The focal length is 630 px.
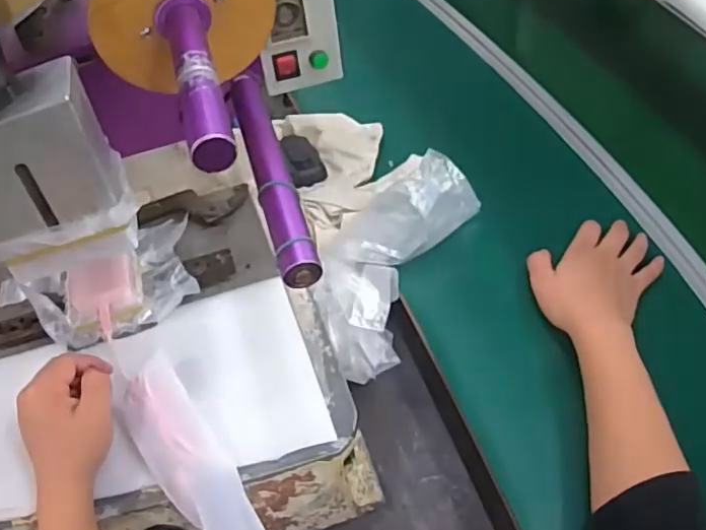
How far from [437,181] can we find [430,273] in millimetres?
98

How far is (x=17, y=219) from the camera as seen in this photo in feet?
1.524

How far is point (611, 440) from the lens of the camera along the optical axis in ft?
1.596

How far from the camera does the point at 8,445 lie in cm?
51.3

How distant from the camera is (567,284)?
1.959 feet

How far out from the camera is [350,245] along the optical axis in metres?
0.676

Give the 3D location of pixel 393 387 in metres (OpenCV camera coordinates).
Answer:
(0.044, 0.128, 0.650)

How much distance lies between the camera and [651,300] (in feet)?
1.964

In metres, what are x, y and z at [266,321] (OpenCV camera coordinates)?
(-0.083, 0.055, 0.599)

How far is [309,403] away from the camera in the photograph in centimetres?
53.9

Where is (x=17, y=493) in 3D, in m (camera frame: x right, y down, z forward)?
(-0.298, 0.216, 0.486)

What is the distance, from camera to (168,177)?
71.0 cm

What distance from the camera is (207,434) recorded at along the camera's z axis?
1.663 feet

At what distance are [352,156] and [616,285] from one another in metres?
0.348
